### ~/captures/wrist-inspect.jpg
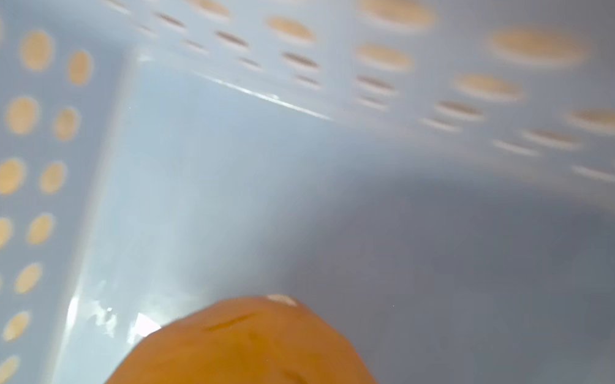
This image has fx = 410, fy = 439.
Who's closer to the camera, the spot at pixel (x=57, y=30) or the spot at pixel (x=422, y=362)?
the spot at pixel (x=57, y=30)
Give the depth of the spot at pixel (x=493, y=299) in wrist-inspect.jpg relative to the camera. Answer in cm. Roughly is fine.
roughly 11 centimetres
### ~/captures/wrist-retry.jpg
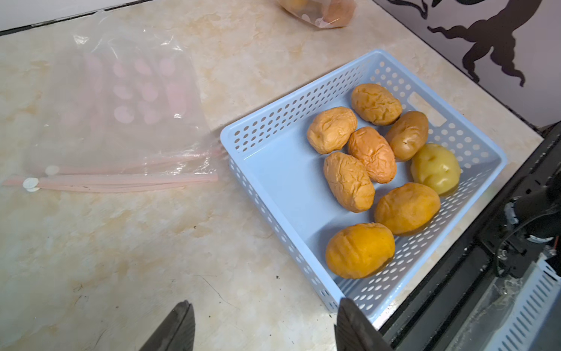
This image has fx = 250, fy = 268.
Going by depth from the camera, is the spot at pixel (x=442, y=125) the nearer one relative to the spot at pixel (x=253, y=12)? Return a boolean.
true
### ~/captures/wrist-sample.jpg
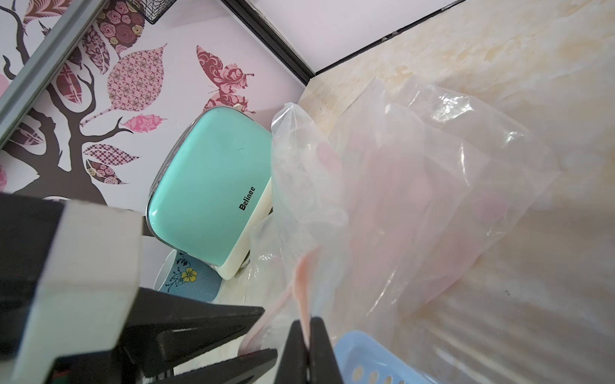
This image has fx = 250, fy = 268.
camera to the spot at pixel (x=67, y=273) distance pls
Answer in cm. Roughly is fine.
roughly 6 centimetres
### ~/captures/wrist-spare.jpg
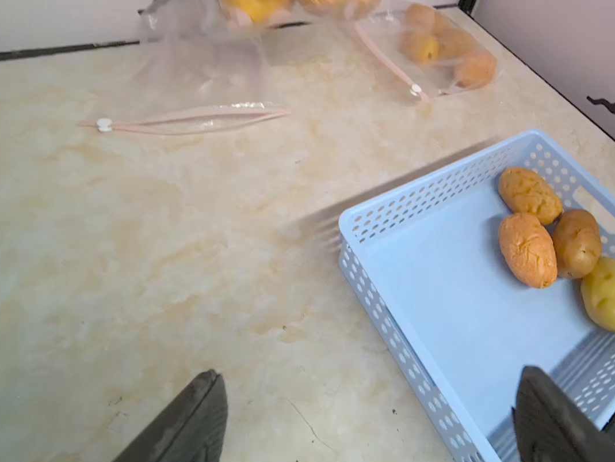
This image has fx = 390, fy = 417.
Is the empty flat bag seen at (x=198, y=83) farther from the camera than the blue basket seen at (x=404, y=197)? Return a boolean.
true
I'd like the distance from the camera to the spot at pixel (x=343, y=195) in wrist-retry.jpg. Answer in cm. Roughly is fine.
roughly 35 centimetres
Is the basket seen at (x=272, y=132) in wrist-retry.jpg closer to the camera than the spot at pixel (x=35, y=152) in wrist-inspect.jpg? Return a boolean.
false
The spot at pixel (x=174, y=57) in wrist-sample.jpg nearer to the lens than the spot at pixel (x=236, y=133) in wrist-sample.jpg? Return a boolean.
false
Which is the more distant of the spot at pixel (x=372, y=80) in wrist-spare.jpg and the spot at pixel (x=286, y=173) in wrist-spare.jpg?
the spot at pixel (x=372, y=80) in wrist-spare.jpg
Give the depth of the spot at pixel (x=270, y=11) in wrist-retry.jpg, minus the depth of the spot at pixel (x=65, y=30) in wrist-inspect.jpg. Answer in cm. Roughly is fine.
49 centimetres
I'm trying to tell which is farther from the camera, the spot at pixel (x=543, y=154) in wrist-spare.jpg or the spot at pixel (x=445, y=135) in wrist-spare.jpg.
the spot at pixel (x=445, y=135) in wrist-spare.jpg
